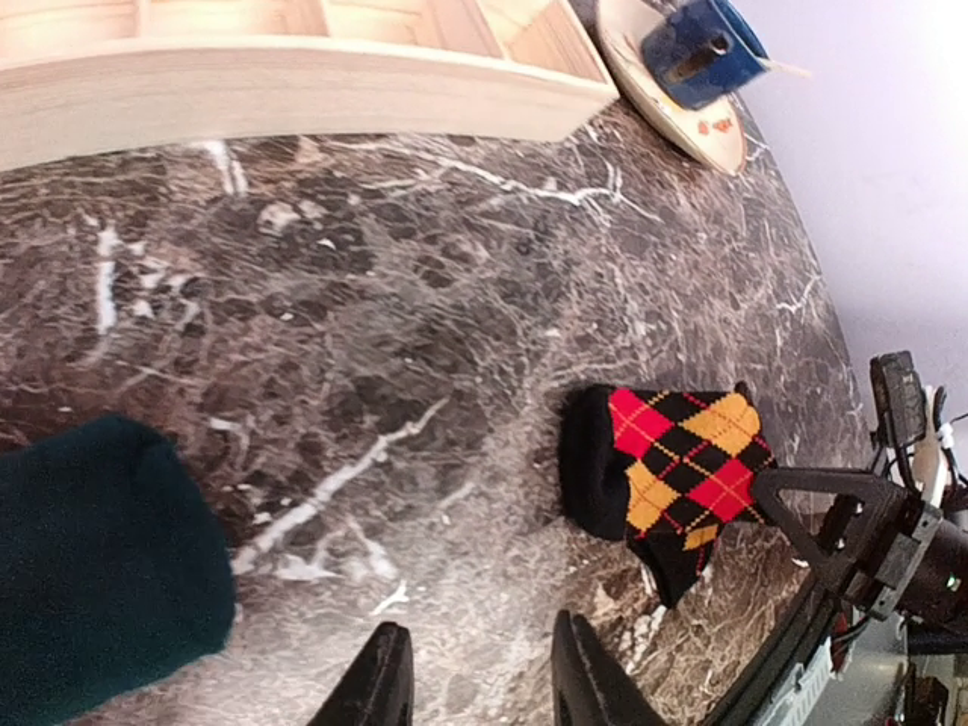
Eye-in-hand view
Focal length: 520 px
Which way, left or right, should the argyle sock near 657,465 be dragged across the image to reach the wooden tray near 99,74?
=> Left
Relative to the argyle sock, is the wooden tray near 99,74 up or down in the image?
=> Up
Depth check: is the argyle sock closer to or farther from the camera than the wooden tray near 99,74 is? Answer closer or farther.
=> Farther
